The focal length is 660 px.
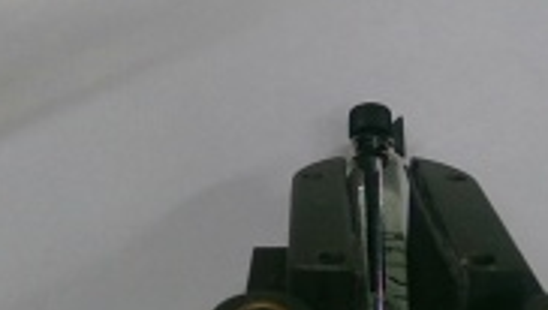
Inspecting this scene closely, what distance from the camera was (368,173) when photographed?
0.098 metres

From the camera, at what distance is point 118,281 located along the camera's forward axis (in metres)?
0.113

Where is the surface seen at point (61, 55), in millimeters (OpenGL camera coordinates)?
(-43, 20, -136)

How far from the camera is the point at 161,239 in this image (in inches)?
4.62

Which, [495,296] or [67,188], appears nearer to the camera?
[495,296]

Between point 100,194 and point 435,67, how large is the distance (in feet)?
0.237

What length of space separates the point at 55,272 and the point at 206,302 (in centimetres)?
2.7

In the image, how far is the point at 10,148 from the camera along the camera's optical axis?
0.412 feet

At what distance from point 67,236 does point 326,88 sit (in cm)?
5.7

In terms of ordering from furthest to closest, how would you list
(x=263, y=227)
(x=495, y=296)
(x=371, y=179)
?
(x=263, y=227), (x=371, y=179), (x=495, y=296)

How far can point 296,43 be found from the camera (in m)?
0.139

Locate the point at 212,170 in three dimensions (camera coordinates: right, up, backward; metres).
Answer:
(-0.011, -0.003, -0.124)

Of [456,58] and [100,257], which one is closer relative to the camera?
[100,257]

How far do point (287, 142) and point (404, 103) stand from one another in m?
0.026

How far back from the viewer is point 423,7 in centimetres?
14.5

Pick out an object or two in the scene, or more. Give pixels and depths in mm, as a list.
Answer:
- black cap (365, 118): 104 mm

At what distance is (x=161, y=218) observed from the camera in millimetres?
119

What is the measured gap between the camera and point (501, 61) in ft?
0.453
